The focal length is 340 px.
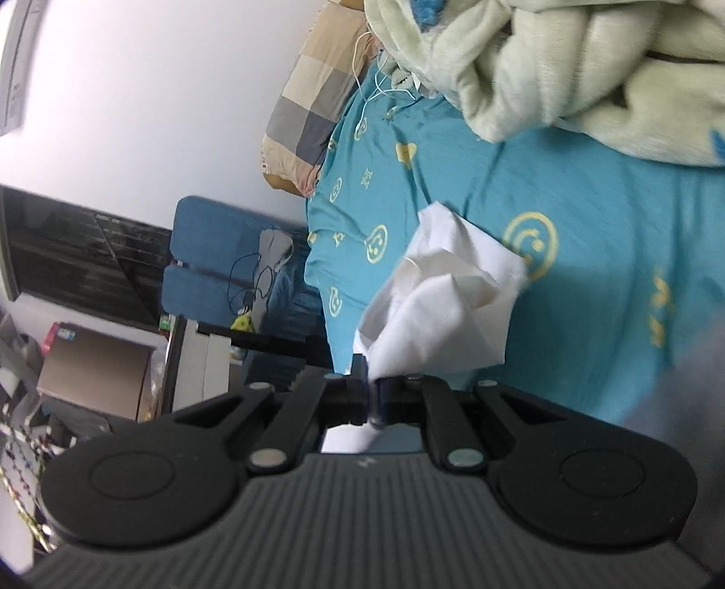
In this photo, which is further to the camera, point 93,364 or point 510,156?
point 93,364

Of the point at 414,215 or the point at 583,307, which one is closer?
the point at 583,307

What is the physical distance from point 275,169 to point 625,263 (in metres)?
1.272

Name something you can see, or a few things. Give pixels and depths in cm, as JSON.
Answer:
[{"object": "sheet", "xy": [612, 272], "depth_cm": 23.1}, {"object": "blue chair", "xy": [213, 254], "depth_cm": 156.3}, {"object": "desk", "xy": [204, 363], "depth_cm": 92.3}]

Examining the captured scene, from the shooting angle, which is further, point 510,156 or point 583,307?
point 510,156

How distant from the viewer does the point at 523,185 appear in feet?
1.154

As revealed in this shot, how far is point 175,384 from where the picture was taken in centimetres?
80.5

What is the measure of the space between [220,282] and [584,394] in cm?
167.4

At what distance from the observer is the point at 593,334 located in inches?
9.28

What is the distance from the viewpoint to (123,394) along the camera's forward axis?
5.403ft

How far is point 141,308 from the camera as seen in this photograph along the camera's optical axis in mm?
1833

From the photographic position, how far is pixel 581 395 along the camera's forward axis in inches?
9.04

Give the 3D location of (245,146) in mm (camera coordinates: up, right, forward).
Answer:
(597, -543, 1326)

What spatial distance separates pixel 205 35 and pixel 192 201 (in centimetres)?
78.2

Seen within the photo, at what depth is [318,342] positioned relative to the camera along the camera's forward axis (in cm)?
148.0

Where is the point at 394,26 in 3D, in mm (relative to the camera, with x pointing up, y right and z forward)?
(322, 32, 334)

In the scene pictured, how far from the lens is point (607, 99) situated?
203 mm

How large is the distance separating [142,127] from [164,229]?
1.847 feet
